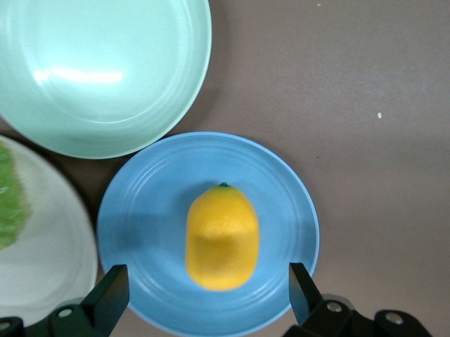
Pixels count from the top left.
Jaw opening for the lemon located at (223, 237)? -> 0.06m
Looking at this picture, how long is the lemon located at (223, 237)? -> 0.09m
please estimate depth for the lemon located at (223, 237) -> 0.21m
